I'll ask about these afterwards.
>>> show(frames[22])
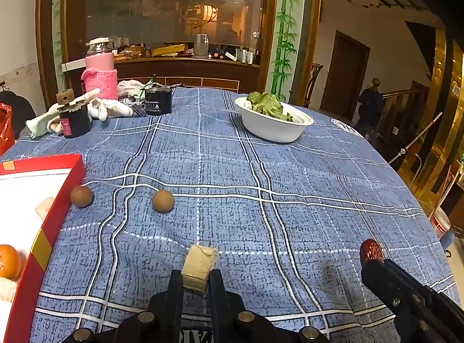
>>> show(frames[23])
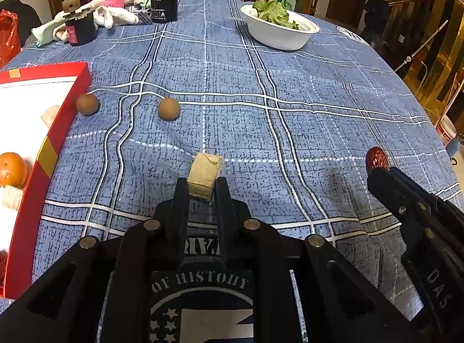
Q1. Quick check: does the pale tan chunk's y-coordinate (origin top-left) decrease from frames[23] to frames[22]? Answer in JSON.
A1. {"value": "no"}

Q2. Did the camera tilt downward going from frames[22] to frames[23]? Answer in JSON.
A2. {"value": "yes"}

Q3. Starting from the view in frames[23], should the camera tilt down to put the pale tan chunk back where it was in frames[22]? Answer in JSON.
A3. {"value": "no"}

